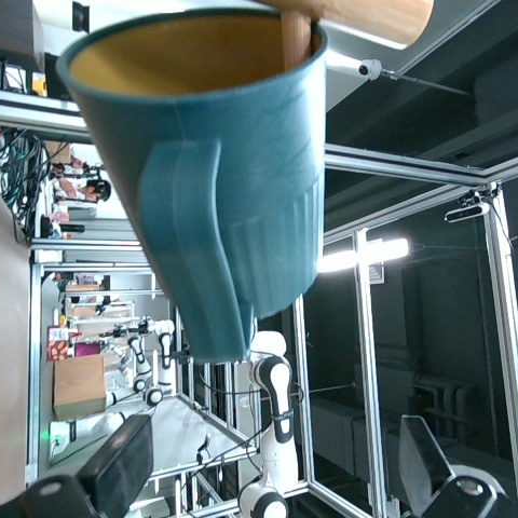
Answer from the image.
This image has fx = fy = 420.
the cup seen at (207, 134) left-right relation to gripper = left
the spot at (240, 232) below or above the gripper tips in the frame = above
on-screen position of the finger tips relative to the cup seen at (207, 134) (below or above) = below
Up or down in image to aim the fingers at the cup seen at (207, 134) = up
